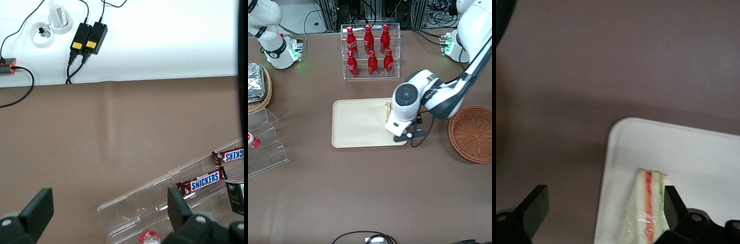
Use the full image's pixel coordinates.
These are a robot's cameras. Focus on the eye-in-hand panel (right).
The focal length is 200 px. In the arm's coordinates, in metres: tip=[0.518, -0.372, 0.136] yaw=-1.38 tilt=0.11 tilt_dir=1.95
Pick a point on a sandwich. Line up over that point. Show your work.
Sandwich: pixel (649, 216)
Going straight down, the gripper lands at: (623, 144)
Error right in the image ≈ 0.039 m
Error up in the image ≈ -0.099 m
Image right, in the arm's axes = (cos(yaw), sin(yaw)) = (cos(-1.38), sin(-1.38)) = (0.190, -0.982)
Image up, in the arm's axes = (-sin(yaw), cos(yaw)) = (0.982, 0.190)
Move = error right × image right + error up × image up = 0.039 × (0.190, -0.982) + (-0.099) × (0.982, 0.190) = (-0.090, -0.057) m
Goal = tip + move = (0.518, -0.372) + (-0.090, -0.057) = (0.428, -0.429) m
Distance to move = √((-0.090)² + (-0.057)²) = 0.107 m
Lined up to begin with (within 0.02 m)? 0.107 ≥ 0.02, so no
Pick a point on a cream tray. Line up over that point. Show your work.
Cream tray: pixel (712, 157)
Going straight down, the gripper lands at: (623, 144)
Error right in the image ≈ 0.128 m
Error up in the image ≈ -0.018 m
Image right, in the arm's axes = (cos(yaw), sin(yaw)) = (cos(-1.38), sin(-1.38)) = (0.190, -0.982)
Image up, in the arm's axes = (-sin(yaw), cos(yaw)) = (0.982, 0.190)
Move = error right × image right + error up × image up = 0.128 × (0.190, -0.982) + (-0.018) × (0.982, 0.190) = (0.007, -0.129) m
Goal = tip + move = (0.518, -0.372) + (0.007, -0.129) = (0.525, -0.501) m
Distance to move = √(0.007² + (-0.129)²) = 0.129 m
Lined up to begin with (within 0.02 m)? 0.129 ≥ 0.02, so no
